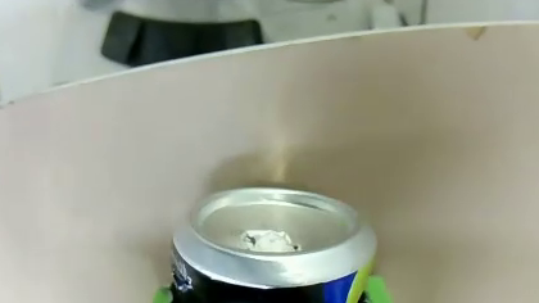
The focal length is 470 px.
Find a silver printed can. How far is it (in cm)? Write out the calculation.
Location: (248, 244)
Opposite edges: (173, 239), (367, 273)
Apparent size = sqrt((367 - 173)^2 + (273 - 239)^2) = 197 px
True size ≈ 4.8 cm
Distance from the camera = focal length * true size / apparent size = 470 * 4.8 / 197 = 11.5 cm
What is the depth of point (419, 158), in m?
0.124
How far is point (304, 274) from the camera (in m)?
0.102
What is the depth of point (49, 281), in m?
0.148
